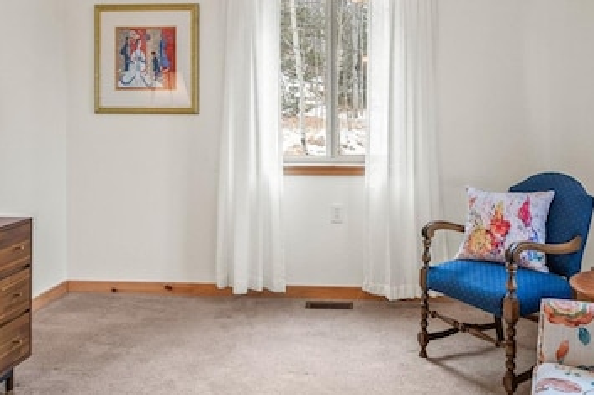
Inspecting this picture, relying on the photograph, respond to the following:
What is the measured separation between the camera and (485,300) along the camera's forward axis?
8.22ft

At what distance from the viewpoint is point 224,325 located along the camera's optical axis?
10.9ft

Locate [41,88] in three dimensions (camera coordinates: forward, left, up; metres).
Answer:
(3.55, 1.62, 0.70)

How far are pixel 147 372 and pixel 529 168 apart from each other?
252 centimetres

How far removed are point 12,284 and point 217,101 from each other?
5.70 feet

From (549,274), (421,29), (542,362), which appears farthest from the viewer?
(421,29)

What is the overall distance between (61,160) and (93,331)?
1.25 metres

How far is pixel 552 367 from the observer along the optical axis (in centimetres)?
168

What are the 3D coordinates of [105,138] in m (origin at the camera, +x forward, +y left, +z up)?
(3.83, 1.30, 0.41)

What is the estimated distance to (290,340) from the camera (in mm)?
3102

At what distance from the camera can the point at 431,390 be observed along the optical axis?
8.26ft

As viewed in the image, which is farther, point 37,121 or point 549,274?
point 37,121

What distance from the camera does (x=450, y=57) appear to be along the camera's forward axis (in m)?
3.46

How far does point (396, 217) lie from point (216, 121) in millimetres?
1345

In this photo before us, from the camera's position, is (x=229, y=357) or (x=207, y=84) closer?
(x=229, y=357)

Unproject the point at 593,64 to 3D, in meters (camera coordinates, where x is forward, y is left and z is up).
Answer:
(3.37, -1.88, 0.84)

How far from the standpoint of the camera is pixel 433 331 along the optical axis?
3.17 metres

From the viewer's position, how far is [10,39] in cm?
325

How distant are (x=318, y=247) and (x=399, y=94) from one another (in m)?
1.14

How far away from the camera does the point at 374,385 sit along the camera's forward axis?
2.58 m

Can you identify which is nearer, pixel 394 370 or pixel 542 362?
pixel 542 362

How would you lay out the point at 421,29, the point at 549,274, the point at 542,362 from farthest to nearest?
the point at 421,29 → the point at 549,274 → the point at 542,362

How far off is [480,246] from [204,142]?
190 centimetres
